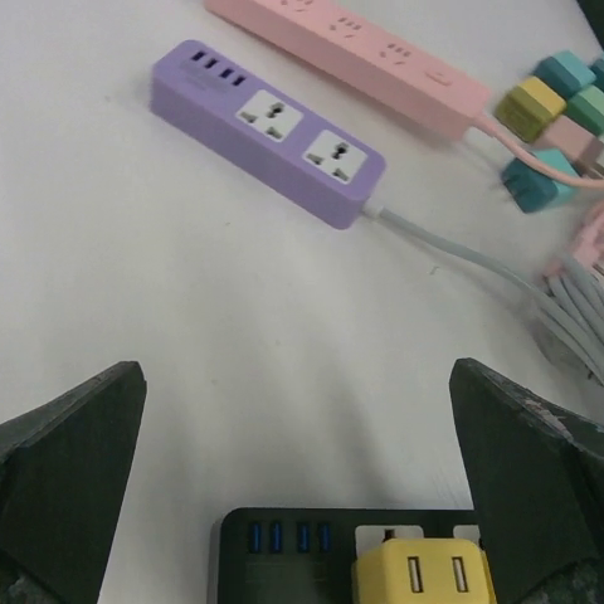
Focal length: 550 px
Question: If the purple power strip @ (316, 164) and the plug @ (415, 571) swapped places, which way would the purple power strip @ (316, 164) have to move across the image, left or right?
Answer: right

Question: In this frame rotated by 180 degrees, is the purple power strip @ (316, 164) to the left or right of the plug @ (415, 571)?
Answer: right

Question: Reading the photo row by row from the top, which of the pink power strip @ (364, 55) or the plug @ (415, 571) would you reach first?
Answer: the pink power strip

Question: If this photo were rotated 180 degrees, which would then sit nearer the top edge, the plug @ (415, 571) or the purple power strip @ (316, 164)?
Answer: the plug

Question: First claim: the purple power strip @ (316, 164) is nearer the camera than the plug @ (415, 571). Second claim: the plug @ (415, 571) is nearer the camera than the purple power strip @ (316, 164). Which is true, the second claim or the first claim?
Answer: the second claim

